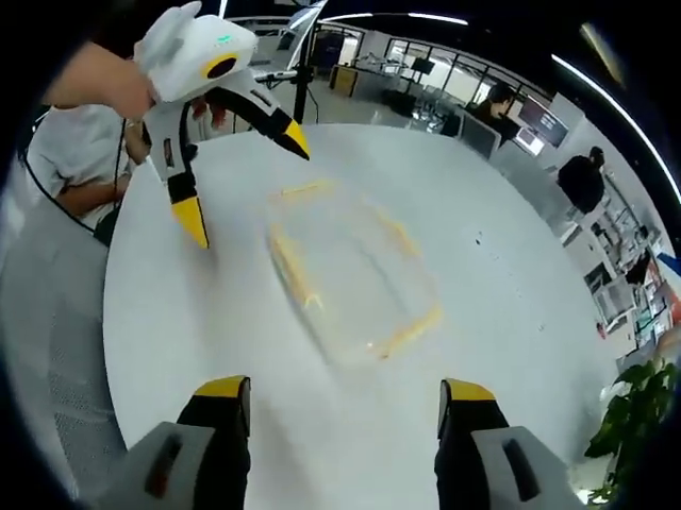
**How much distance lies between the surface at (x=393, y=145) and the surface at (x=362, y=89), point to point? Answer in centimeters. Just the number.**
424.4

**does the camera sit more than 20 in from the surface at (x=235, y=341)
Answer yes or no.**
No

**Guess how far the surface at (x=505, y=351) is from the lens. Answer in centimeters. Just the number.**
23.7

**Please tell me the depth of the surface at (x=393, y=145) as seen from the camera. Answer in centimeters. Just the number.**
52.0

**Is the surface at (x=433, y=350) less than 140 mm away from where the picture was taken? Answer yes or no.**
No

